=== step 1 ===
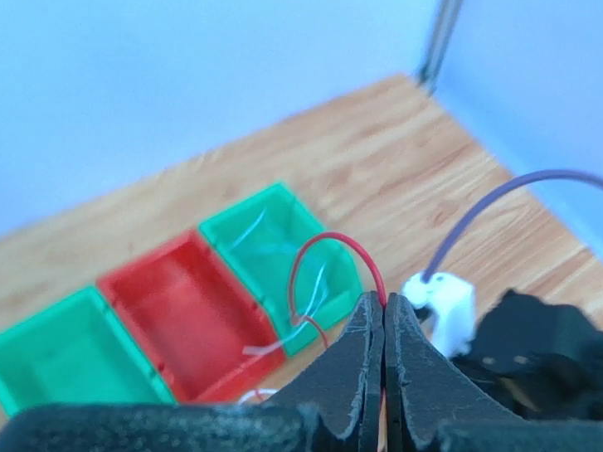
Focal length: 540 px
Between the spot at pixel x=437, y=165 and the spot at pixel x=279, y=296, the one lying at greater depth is the spot at pixel x=437, y=165.
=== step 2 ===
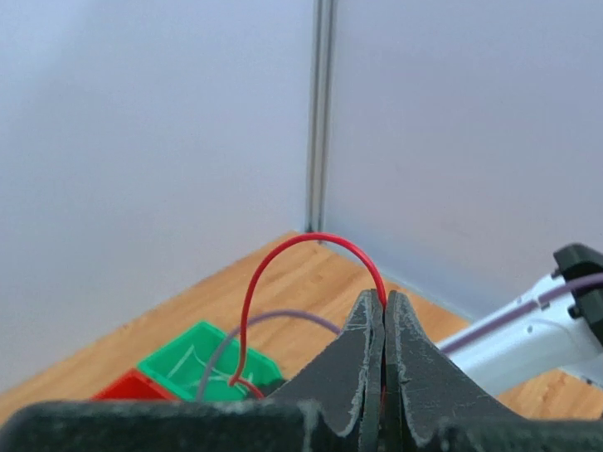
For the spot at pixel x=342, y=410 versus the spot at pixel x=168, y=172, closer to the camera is the spot at pixel x=342, y=410.
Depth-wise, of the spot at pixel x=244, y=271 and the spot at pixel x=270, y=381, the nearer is the spot at pixel x=270, y=381.
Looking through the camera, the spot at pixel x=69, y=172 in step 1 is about 71 cm away.
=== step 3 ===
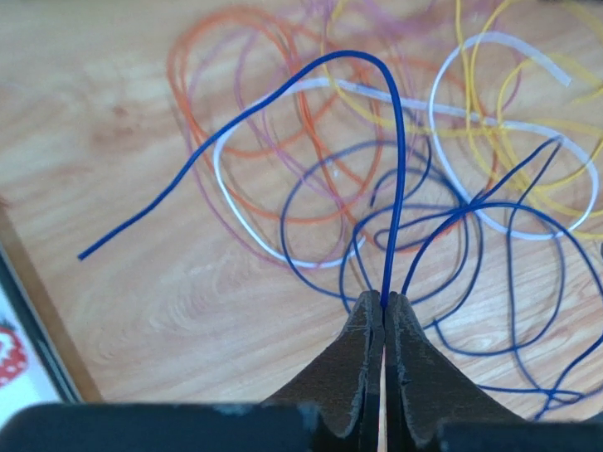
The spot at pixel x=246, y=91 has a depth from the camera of 32 cm.
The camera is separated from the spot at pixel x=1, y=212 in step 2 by 72 cm.
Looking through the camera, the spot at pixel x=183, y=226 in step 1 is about 74 cm away.
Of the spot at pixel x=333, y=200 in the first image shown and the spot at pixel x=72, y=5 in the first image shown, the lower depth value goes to the spot at pixel x=72, y=5 in the first image shown.
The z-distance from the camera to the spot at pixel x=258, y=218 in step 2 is 110 cm.
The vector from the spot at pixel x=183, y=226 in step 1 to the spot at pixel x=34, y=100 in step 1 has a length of 22 cm.
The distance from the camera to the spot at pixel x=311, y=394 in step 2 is 8 cm.
